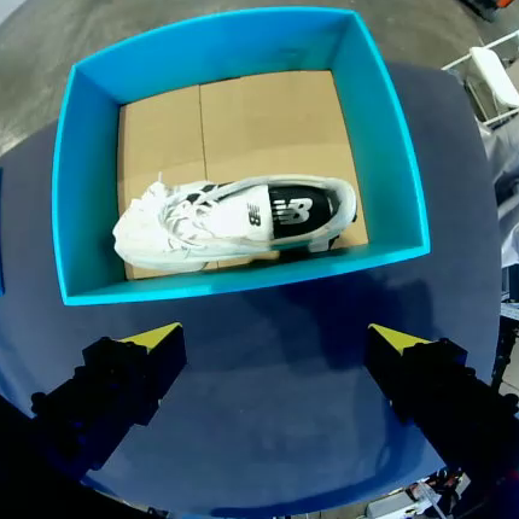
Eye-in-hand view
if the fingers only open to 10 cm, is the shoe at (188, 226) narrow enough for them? yep
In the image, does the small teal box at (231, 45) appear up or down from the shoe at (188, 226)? up
